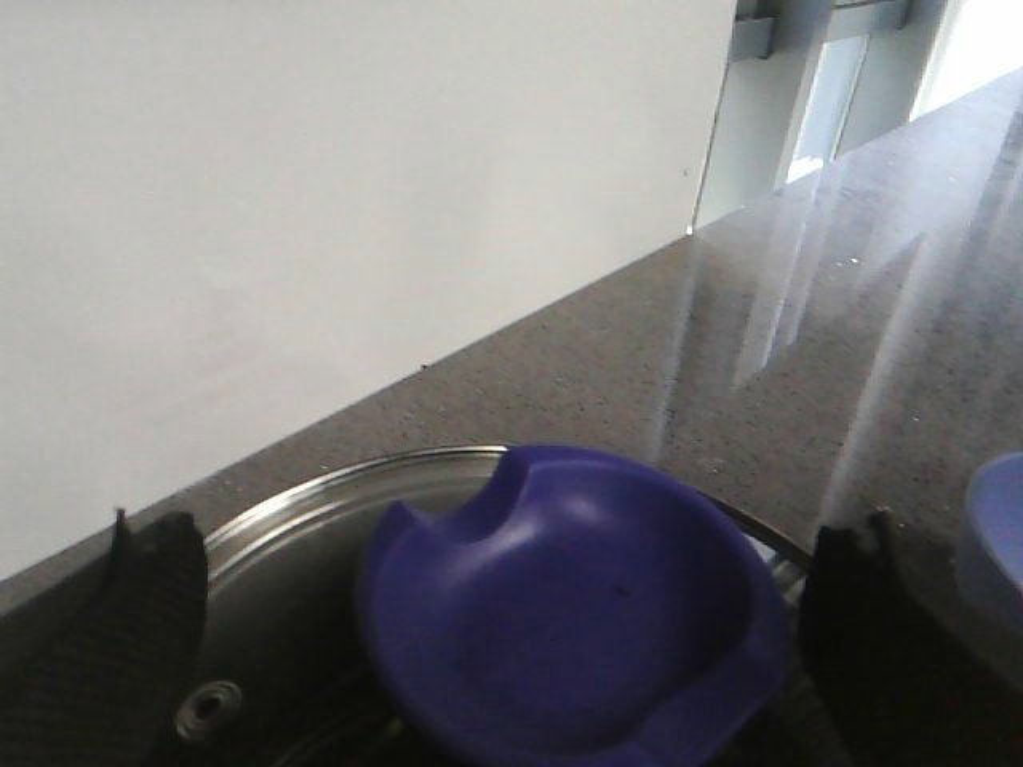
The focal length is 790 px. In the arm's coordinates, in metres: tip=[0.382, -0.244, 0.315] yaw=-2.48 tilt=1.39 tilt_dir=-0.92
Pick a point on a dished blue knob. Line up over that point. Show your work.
Dished blue knob: at (608, 577)
Spot straight below the gripper: (508, 585)
Gap right in the image ≈ 0.015 m
Gap up in the image ≈ 0.003 m
Image right, in the arm's axes = (cos(yaw), sin(yaw)) = (cos(-2.48), sin(-2.48)) = (-0.789, -0.614)
Image up, in the arm's axes = (-sin(yaw), cos(yaw)) = (0.614, -0.789)
Move = gap right × image right + gap up × image up = 0.015 × (-0.789, -0.614) + 0.003 × (0.614, -0.789) = (-0.010, -0.012) m
Target = tip + move = (0.382, -0.244) + (-0.010, -0.012) = (0.372, -0.256) m
Length of the move = √((-0.010)² + (-0.012)²) = 0.016 m
Lined up already (within 0.02 m)? 0.016 < 0.02, so yes
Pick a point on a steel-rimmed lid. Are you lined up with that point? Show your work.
Steel-rimmed lid: at (306, 529)
Spot straight below the gripper: (508, 585)
Gap right in the image ≈ -0.046 m
Gap up in the image ≈ 0.058 m
Image right, in the arm's axes = (cos(yaw), sin(yaw)) = (cos(-2.48), sin(-2.48)) = (-0.789, -0.614)
Image up, in the arm's axes = (-sin(yaw), cos(yaw)) = (0.614, -0.789)
Move = gap right × image right + gap up × image up = -0.046 × (-0.789, -0.614) + 0.058 × (0.614, -0.789) = (0.072, -0.018) m
Target = tip + move = (0.382, -0.244) + (0.072, -0.018) = (0.454, -0.262) m
Length of the move = √(0.072² + (-0.018)²) = 0.074 m
Lined up (within 0.02 m)? 0.074 ≥ 0.02, so no
